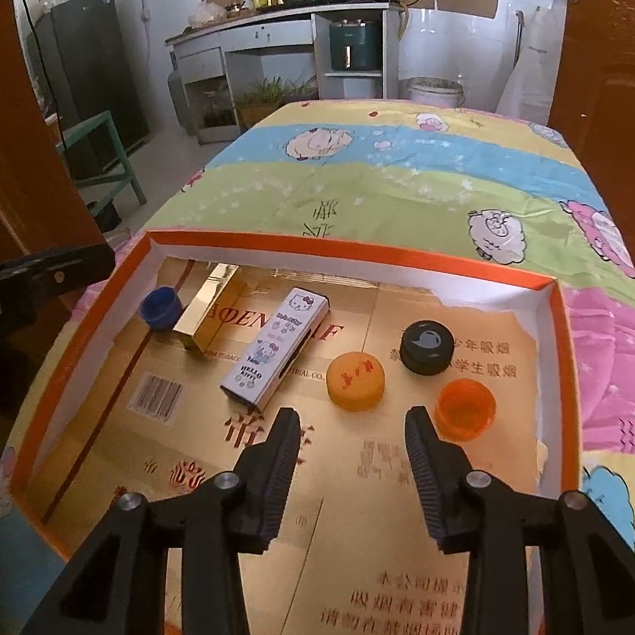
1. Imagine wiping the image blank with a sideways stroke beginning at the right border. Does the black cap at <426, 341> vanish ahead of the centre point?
yes
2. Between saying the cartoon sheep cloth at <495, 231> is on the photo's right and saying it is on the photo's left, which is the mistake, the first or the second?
the second
